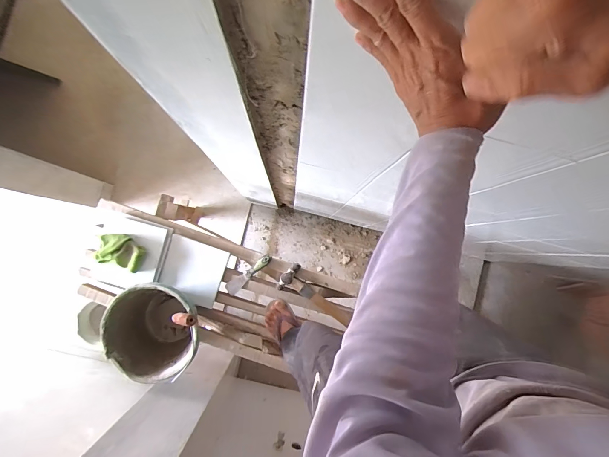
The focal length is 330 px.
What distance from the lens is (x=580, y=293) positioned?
2.013m

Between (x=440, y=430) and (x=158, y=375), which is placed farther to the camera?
(x=158, y=375)

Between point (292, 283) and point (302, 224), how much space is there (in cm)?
88.7

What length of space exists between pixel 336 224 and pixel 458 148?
1712 mm

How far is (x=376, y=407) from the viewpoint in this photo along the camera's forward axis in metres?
0.214

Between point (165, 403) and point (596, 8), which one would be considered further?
point (165, 403)

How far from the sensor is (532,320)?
81.00 inches

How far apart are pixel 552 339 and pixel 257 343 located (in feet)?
6.511

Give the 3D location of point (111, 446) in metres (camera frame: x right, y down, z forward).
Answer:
(-0.396, 0.446, 0.677)

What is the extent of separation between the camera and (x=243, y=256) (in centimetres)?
112.2

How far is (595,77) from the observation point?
15.7cm

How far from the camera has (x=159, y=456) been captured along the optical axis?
2.239 feet

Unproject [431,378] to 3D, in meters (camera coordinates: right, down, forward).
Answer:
(0.089, 0.105, 0.230)

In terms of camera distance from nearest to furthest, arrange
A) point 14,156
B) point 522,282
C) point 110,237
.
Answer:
point 110,237 < point 14,156 < point 522,282

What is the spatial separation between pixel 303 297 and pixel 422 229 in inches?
35.27

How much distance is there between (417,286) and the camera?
245mm

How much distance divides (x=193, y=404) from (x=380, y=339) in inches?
32.78

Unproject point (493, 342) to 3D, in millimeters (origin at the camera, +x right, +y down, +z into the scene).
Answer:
(283, 170, 496)

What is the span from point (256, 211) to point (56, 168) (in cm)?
98.9

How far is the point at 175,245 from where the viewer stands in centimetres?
110.7

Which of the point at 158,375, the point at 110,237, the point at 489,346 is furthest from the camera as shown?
the point at 110,237

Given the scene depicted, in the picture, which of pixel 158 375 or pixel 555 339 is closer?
pixel 158 375

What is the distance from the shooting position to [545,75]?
0.163 meters
